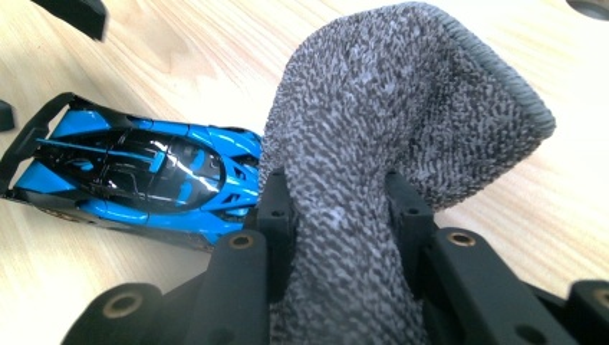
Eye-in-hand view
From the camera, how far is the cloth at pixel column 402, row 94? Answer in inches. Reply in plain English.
The camera is separated from the cloth at pixel column 402, row 94 by 3.7 inches.
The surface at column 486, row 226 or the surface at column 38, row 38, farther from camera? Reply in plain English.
Checking the surface at column 486, row 226 against the surface at column 38, row 38, the farther from the camera turns out to be the surface at column 38, row 38.
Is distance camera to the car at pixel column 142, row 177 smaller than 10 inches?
yes
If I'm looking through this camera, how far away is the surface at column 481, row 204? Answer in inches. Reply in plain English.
The range from the camera to the surface at column 481, row 204 is 6.7 inches.
